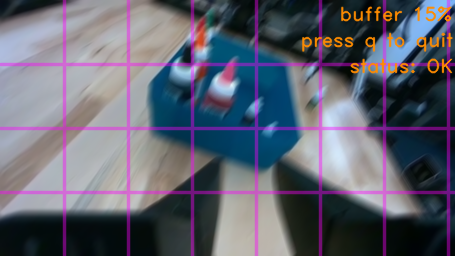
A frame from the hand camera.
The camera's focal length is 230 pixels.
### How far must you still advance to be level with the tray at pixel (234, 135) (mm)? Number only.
160

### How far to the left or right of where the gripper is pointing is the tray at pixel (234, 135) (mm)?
4 left

